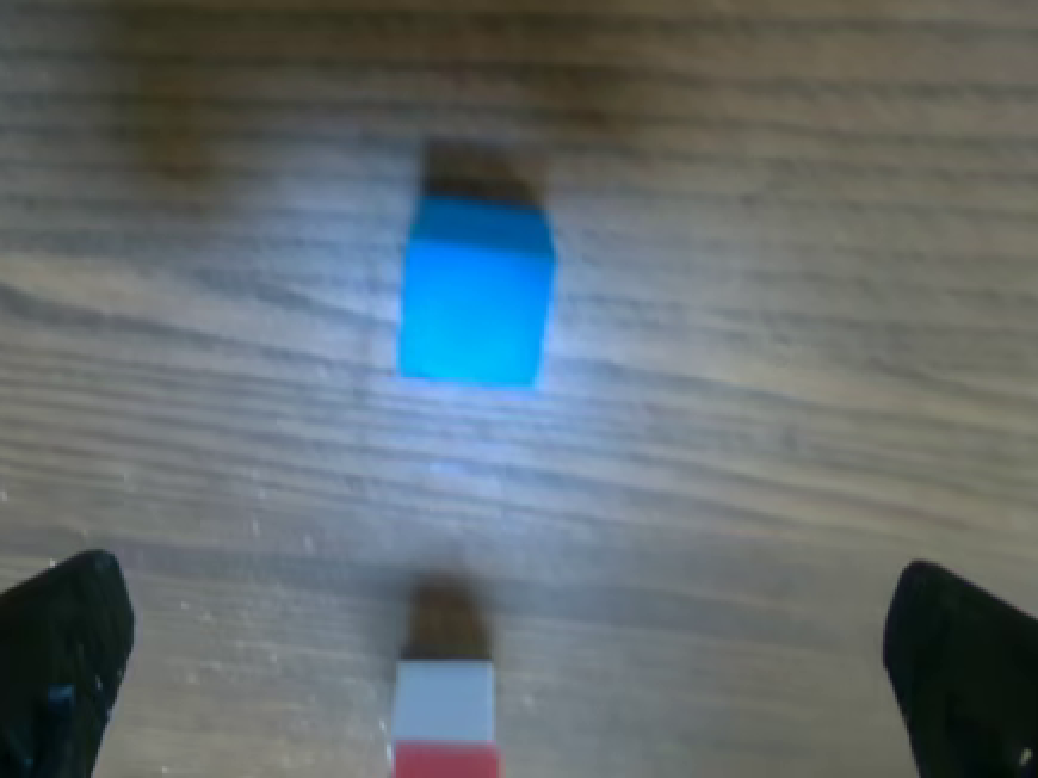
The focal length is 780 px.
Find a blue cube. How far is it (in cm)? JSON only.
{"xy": [476, 292], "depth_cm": 13.9}
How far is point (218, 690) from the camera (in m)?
0.21
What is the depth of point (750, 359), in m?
0.17
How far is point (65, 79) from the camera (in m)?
0.14
